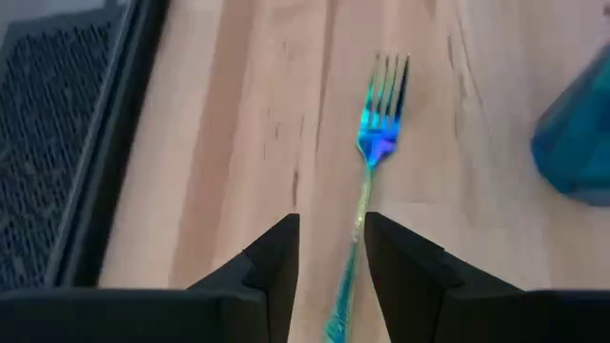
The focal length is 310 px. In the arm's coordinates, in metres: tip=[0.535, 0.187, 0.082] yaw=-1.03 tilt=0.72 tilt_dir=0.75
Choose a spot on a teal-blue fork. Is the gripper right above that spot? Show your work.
Teal-blue fork: at (382, 133)
Spot straight below the gripper: (348, 250)
Gap right in the picture ≈ 0.024 m
Gap up in the picture ≈ 0.067 m
Picture right, in the arm's axes = (cos(yaw), sin(yaw)) = (cos(-1.03), sin(-1.03)) = (0.515, -0.857)
Picture up, in the arm's axes = (-sin(yaw), cos(yaw)) = (0.857, 0.515)
Move = gap right × picture right + gap up × picture up = 0.024 × (0.515, -0.857) + 0.067 × (0.857, 0.515) = (0.070, 0.014) m
New position = tip + move = (0.535, 0.187) + (0.070, 0.014) = (0.605, 0.201) m
Length of the move = √(0.070² + 0.014²) = 0.071 m
Lined up (within 0.02 m)? 0.071 ≥ 0.02, so no
